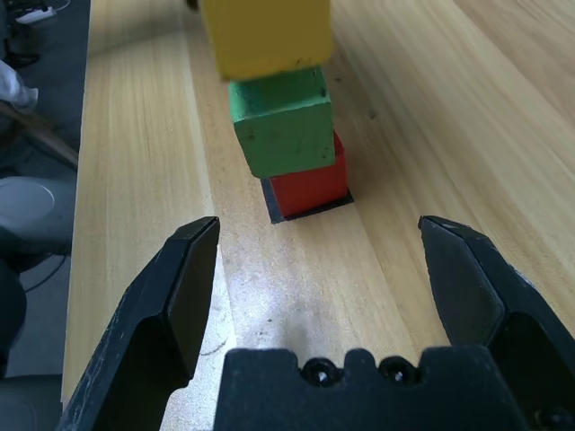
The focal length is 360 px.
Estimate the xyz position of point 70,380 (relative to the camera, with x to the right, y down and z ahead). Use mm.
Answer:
(-105, 82, 173)

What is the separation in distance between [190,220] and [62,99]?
184.1 cm

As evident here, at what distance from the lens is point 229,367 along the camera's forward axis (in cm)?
6.1

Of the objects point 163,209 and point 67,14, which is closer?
point 163,209

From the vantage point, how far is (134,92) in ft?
0.926

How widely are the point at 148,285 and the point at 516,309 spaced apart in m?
0.085

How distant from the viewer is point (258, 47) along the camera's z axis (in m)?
0.123

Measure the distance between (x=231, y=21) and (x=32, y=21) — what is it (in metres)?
2.664

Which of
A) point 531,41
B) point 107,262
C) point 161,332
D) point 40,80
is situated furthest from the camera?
point 40,80

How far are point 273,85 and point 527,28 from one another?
0.763ft

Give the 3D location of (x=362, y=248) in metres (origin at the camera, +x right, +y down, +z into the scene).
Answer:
(0.043, 0.017, 0.188)

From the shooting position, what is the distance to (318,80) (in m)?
0.147

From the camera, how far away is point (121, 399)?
2.76 inches

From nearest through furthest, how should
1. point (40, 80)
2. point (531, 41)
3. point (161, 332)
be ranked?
point (161, 332), point (531, 41), point (40, 80)

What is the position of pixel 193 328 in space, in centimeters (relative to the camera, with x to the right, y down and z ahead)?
(-2.5, 3.2, 9.9)

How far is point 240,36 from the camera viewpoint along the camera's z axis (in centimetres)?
11.9

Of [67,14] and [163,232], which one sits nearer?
[163,232]

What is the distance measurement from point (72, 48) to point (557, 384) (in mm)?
2370

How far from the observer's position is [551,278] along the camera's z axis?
0.547 ft

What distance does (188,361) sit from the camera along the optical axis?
0.093m

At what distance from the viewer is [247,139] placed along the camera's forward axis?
154mm

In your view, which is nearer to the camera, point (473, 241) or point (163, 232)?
point (473, 241)

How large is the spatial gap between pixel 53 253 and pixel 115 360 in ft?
1.513
